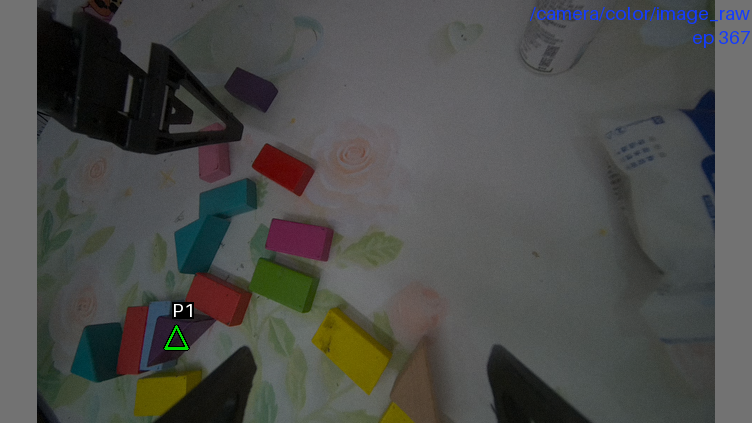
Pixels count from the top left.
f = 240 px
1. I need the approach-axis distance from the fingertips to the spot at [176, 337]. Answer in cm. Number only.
8.5
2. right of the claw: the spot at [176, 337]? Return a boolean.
false
